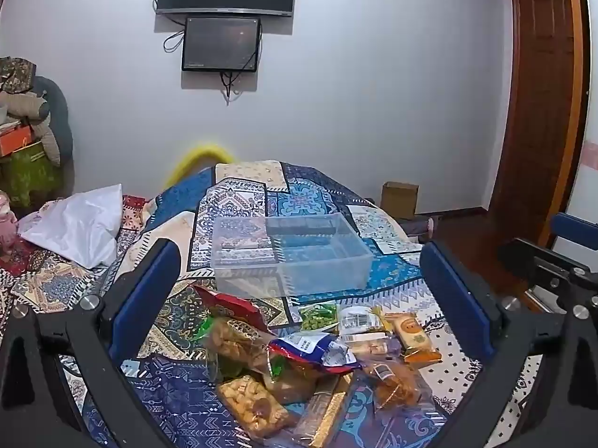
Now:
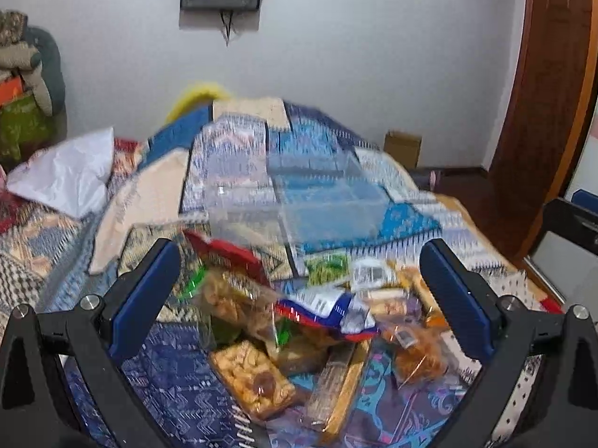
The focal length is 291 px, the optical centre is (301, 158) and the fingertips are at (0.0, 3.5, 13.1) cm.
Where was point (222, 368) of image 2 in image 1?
[227, 396]
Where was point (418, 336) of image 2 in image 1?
[395, 370]
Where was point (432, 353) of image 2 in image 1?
[406, 384]
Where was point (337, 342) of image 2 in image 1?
[322, 374]
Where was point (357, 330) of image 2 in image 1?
[338, 365]
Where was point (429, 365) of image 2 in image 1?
[402, 394]
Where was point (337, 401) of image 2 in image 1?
[322, 421]
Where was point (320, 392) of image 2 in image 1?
[308, 415]
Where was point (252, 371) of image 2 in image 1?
[251, 398]
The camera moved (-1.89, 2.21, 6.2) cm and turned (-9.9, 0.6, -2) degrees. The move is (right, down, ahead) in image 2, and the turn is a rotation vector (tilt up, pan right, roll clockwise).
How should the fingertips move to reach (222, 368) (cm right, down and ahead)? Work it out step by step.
Same point in image 1: (227, 396)
Lens distortion: too large to triangulate
Estimated depth ≈ 19.2 cm
Right of the camera ≈ -6.7 cm
Down from the camera ≈ 17.8 cm
Offset = (right, down, depth) − fingertips = (-6.7, 17.8, 19.2) − (0.0, 3.5, 13.1) = (-6.7, 14.3, 6.1) cm
Between the fingers? no
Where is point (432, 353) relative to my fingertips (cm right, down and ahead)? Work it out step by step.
Same point in image 1: (406, 384)
Lens distortion: too large to triangulate
Estimated depth ≈ 20.5 cm
Right of the camera ≈ 12.2 cm
Down from the camera ≈ 18.2 cm
Offset = (right, down, depth) − fingertips = (12.2, 18.2, 20.5) − (0.0, 3.5, 13.1) = (12.2, 14.7, 7.4) cm
Between the fingers? no
